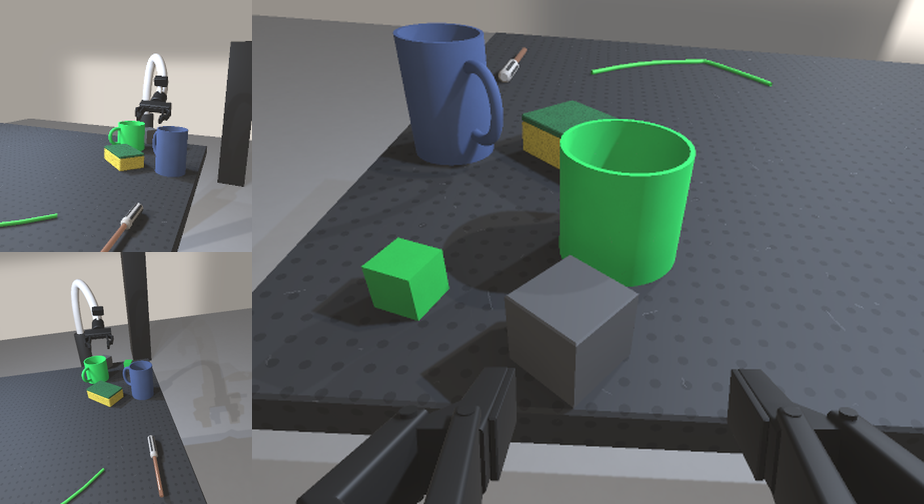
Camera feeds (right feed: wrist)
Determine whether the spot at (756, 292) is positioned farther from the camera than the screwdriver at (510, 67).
no
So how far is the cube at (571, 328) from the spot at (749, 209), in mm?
roughly 236 mm
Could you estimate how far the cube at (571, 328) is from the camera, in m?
roughly 0.202 m
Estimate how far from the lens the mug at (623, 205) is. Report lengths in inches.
roughly 10.2 in
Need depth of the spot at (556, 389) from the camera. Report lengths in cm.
roughly 22.4 cm
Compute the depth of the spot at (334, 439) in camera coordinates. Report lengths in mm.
roughly 1143 mm
